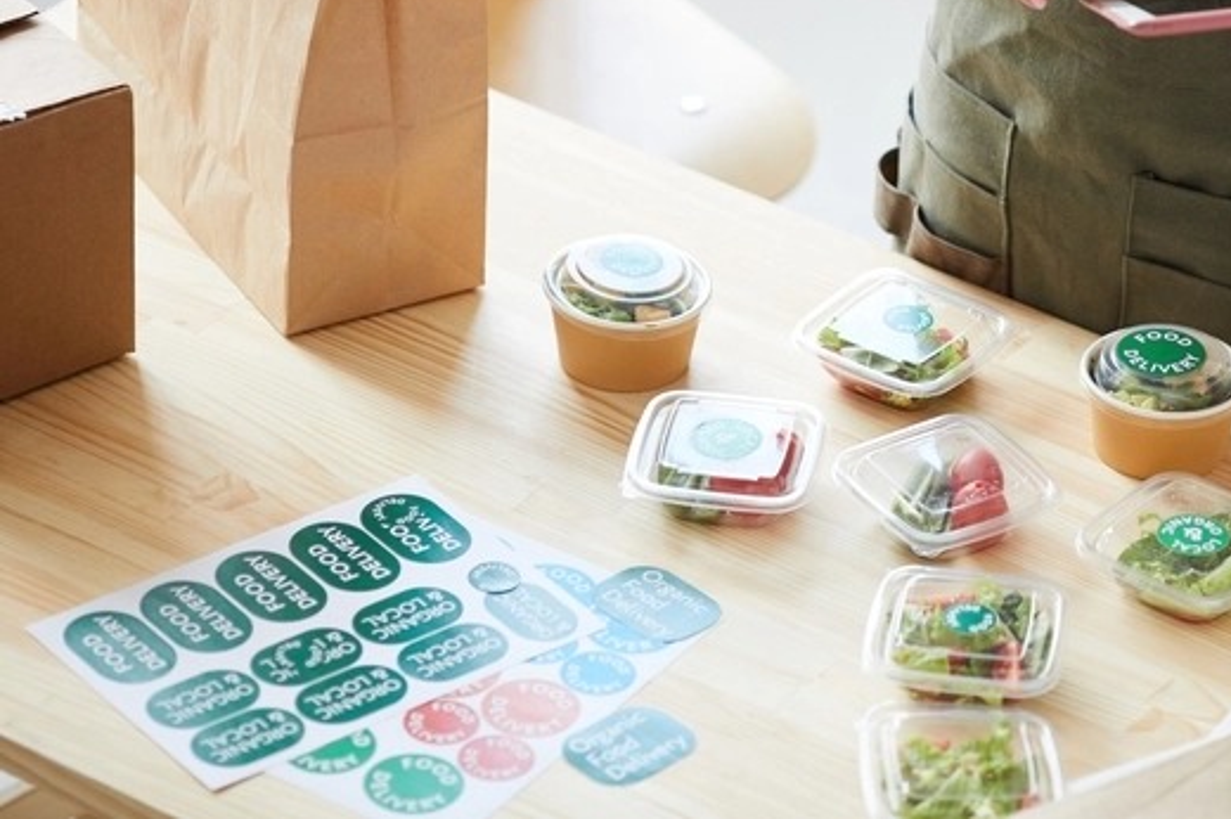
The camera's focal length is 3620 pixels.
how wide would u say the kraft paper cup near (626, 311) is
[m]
Measured across, the kraft paper cup near (626, 311) comes to 0.108 metres.

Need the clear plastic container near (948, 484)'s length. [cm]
The longest side of the clear plastic container near (948, 484) is approximately 14.1 centimetres.

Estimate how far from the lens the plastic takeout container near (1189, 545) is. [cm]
The plastic takeout container near (1189, 545) sits 221.9 centimetres from the camera.

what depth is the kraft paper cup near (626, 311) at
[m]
The kraft paper cup near (626, 311) has a depth from the camera of 2.354 metres.

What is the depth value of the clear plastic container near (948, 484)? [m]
The camera sees the clear plastic container near (948, 484) at a depth of 2.266 metres.

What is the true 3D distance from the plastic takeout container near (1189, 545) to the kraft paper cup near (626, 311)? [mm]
The distance from the plastic takeout container near (1189, 545) to the kraft paper cup near (626, 311) is 407 millimetres.

